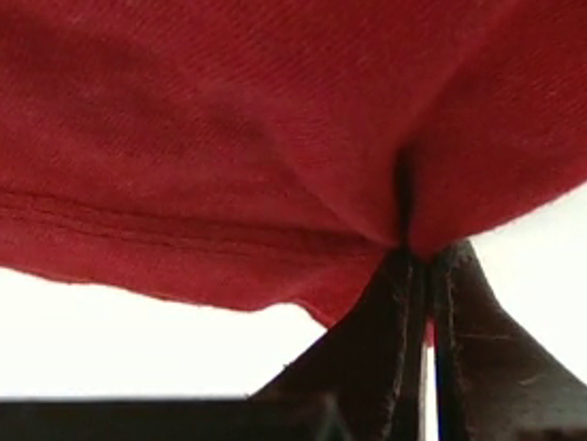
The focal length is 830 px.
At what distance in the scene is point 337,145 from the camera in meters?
0.12

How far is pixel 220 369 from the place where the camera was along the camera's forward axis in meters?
0.25

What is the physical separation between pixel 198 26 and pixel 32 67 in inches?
1.06

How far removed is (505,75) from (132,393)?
20.7cm

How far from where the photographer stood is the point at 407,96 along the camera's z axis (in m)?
0.11

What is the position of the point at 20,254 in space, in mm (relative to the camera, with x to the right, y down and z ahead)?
(-50, 6, 164)

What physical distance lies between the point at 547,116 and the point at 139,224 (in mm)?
80

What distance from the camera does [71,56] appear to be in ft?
0.38

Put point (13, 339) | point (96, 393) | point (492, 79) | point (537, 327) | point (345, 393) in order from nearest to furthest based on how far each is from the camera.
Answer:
point (345, 393) < point (492, 79) < point (537, 327) < point (13, 339) < point (96, 393)

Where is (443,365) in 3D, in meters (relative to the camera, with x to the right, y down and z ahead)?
(0.016, 0.016, 0.091)

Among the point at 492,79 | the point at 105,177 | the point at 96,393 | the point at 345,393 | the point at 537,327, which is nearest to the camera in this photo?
the point at 345,393

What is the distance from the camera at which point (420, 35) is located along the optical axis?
100 millimetres

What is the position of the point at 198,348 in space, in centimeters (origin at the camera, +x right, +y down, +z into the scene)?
(-2.4, 3.3, 22.8)

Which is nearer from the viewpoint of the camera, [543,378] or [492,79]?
[543,378]

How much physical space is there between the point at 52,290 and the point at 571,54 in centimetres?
13.2

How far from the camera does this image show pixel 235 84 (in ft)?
0.38

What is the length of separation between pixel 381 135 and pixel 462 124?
0.039 feet

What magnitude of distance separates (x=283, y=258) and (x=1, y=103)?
5.7 centimetres

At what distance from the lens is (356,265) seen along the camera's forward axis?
0.516ft

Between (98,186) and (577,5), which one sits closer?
(577,5)

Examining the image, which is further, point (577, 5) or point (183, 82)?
point (183, 82)

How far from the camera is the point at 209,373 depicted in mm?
252

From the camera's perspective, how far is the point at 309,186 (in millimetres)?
136
